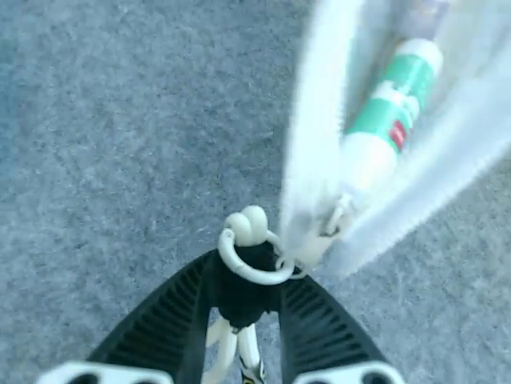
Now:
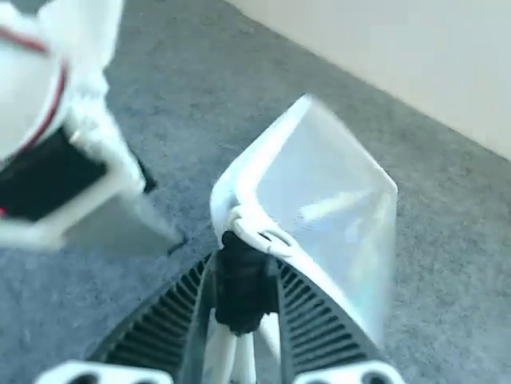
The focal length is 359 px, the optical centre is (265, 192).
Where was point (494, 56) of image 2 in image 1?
out of view
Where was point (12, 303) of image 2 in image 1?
[146, 192]
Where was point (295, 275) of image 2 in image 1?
on the gripper
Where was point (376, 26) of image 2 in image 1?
out of view
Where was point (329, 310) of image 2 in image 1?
on the gripper
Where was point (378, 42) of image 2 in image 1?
out of view
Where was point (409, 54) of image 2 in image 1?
out of view
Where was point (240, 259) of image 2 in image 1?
moved
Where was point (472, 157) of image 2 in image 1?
out of view
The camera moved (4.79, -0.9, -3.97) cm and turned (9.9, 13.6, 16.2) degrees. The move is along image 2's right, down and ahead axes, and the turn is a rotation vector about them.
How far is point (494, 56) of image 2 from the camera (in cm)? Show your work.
Same point in image 1: out of view, so can't triangulate
Depth by eye ≈ 40.3 cm
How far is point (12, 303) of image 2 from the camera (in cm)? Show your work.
Same point in image 1: (146, 192)
Lens distortion: small
Corrected for the turn = (146, 192) rotated by (-9.9, -13.6, -16.2) degrees = (53, 309)
Shift in x = 53 - 12 = 41 px
Pixels from centre = 53 - 265 = -212 px
Depth = (focal length * move right - pixels from centre * move ahead) / shift = (359 * 4.79 - (-212) * (-3.97)) / 41 = (1719.61 - 841.64) / 41 = 877.97 / 41 = 21.4 cm
